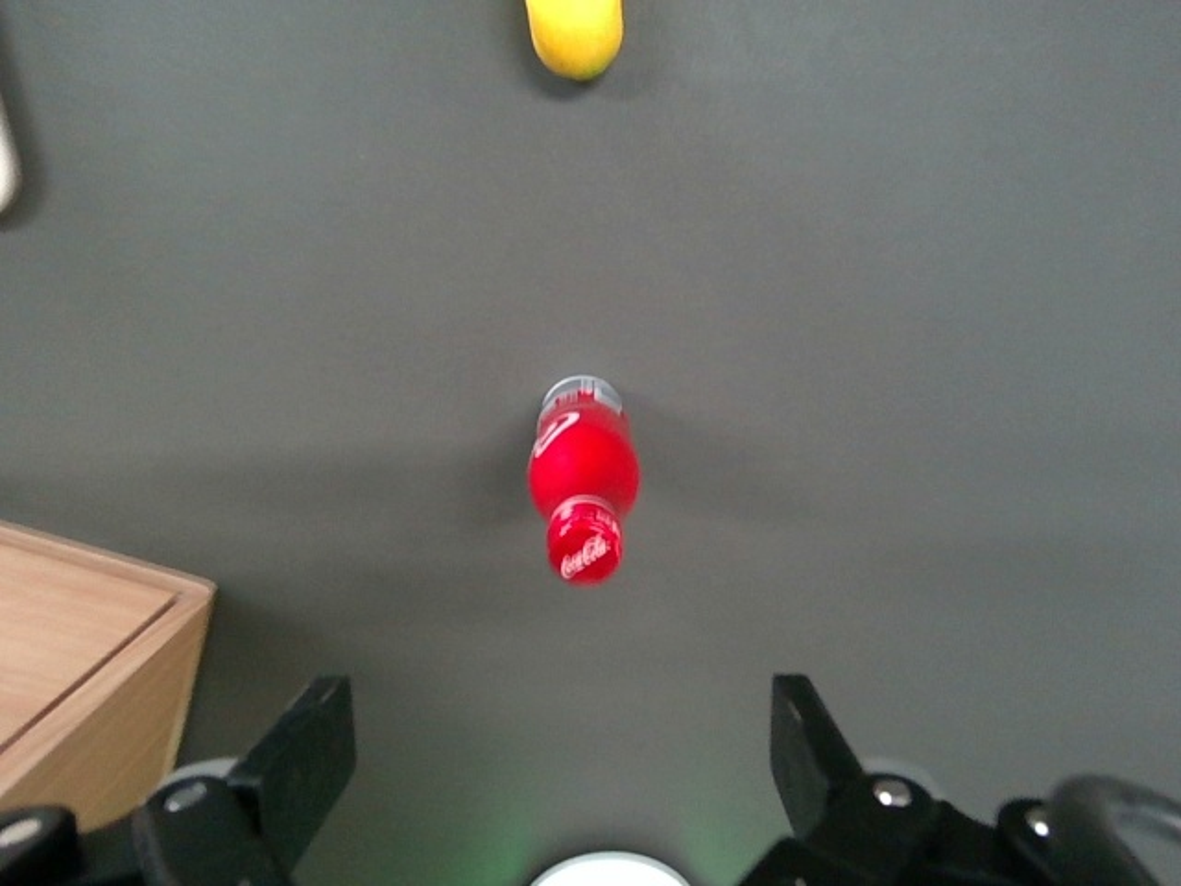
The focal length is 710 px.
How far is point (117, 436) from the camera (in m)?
0.416
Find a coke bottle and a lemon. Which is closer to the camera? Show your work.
Coke bottle: pixel (584, 478), depth ~ 29.1 cm
Lemon: pixel (576, 34), depth ~ 33.2 cm
Depths: 29.1 < 33.2
Answer: coke bottle
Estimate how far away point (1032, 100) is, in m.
0.392
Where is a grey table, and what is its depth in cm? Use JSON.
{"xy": [923, 277], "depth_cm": 41.6}
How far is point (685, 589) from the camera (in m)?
0.463
